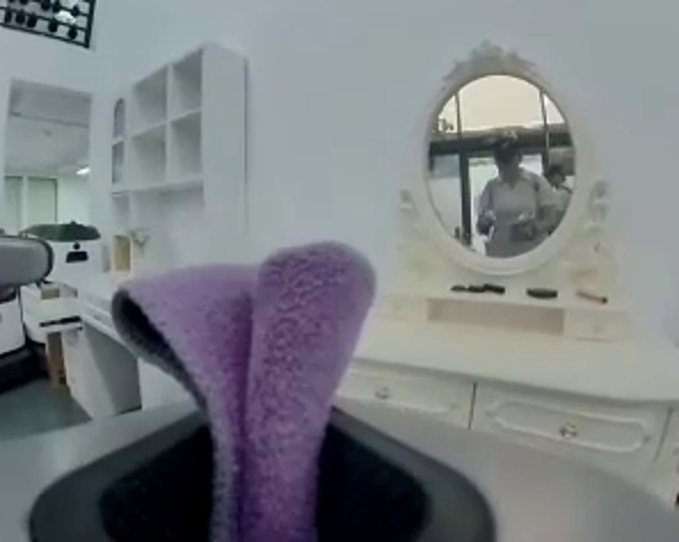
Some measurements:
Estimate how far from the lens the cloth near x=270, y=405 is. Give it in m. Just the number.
0.08
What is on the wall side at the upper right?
It is an oval mirror in an ornate white frame.
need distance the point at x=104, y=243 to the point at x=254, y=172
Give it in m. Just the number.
1.49
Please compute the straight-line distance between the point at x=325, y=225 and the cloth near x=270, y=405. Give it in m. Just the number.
1.27
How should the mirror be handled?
Gently, without knocking the glass
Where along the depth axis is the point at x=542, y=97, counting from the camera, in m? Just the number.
0.91
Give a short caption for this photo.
A gripper's view of a soft item in front of a white dressing table in a bright room.
